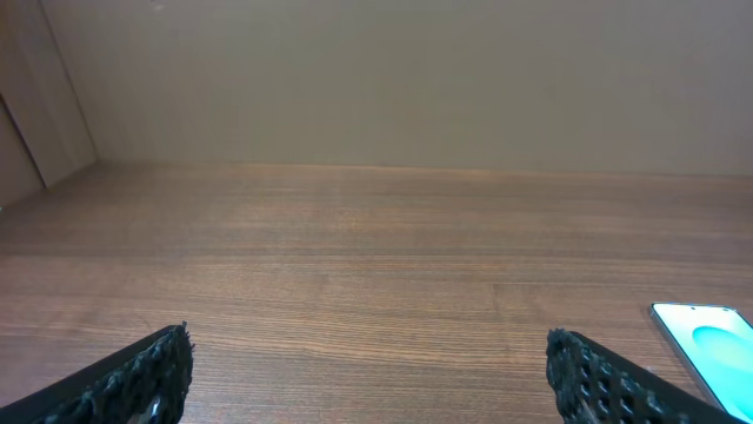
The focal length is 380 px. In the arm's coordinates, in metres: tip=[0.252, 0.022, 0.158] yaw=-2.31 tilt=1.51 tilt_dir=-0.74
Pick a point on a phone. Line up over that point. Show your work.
Phone: pixel (707, 330)
Where the gripper would land: below the picture
Error right in the picture ≈ 0.275 m
Error up in the picture ≈ 0.159 m
Picture right, in the arm's axes = (cos(yaw), sin(yaw)) = (cos(-2.31), sin(-2.31)) = (-0.674, -0.739)
Picture up, in the arm's axes = (-sin(yaw), cos(yaw)) = (0.739, -0.674)
Move = error right × picture right + error up × picture up = 0.275 × (-0.674, -0.739) + 0.159 × (0.739, -0.674) = (-0.068, -0.310) m
Target = tip + move = (0.252, 0.022) + (-0.068, -0.310) = (0.184, -0.288) m
Distance to move = √((-0.068)² + (-0.310)²) = 0.317 m
Already lined up (within 0.02 m)? 0.317 ≥ 0.02, so no
